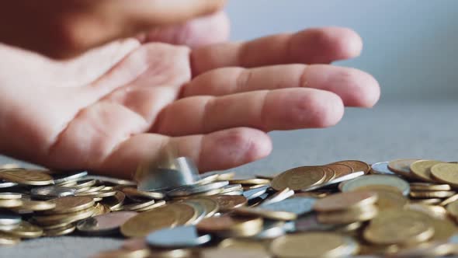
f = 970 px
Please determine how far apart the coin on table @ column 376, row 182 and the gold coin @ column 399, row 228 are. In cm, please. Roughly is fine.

5

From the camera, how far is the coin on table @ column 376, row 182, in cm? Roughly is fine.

37

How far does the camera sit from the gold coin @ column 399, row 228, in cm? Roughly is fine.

32

